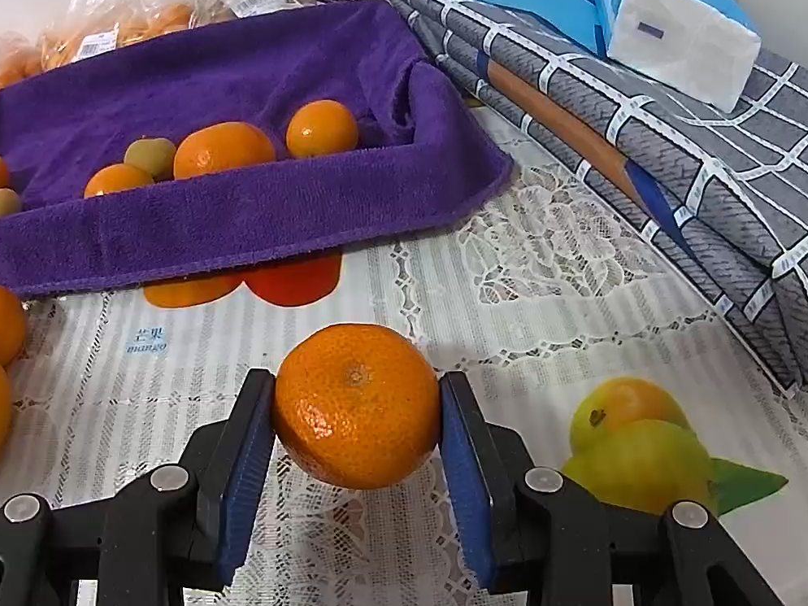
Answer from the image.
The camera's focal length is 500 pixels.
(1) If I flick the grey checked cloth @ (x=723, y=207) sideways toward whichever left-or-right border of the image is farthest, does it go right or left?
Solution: left
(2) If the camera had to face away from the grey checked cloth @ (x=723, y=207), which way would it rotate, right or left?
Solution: left
